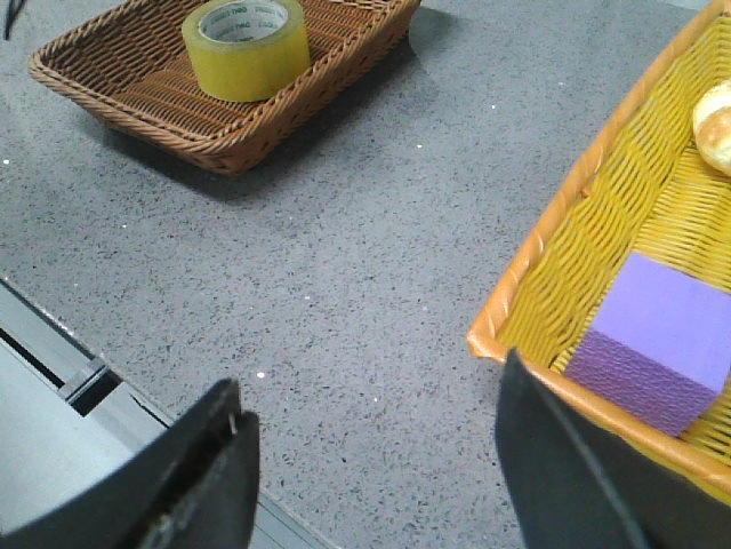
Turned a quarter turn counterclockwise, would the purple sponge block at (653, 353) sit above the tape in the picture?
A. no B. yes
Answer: B.
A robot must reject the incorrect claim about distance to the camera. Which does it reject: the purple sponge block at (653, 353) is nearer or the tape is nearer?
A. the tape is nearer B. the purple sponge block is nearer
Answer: A.
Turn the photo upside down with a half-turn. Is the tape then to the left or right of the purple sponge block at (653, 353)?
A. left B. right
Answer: B.
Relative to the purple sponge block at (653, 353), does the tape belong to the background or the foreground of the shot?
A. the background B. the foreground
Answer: A.
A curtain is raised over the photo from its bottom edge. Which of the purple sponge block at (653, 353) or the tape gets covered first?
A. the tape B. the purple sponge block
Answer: B.
